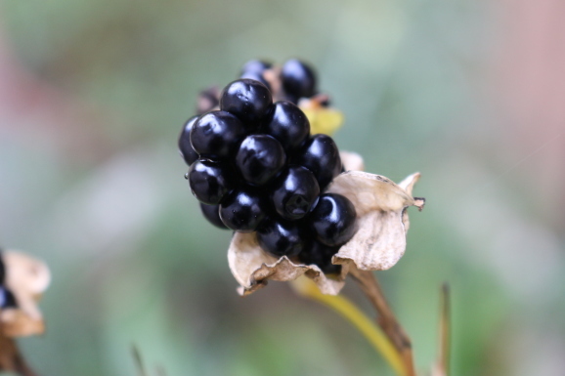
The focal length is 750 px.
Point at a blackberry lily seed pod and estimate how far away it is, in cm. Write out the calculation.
Location: (355, 252)
Endpoints: (238, 281), (423, 199)
Span in the image = sqrt((423 - 238)**2 + (281 - 199)**2) = 202 px
True span ~ 2.3 cm
Depth = focal length * true span / span in the image = 750 * 2.3 / 202 = 8.5 cm
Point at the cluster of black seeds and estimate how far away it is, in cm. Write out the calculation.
Location: (269, 168)
Endpoints: (224, 88), (325, 271)
Span in the image = sqrt((325 - 224)**2 + (271 - 88)**2) = 209 px
True span ~ 2.2 cm
Depth = focal length * true span / span in the image = 750 * 2.2 / 209 = 7.9 cm
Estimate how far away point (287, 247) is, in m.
0.081
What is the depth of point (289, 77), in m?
0.100
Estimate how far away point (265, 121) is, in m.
0.081
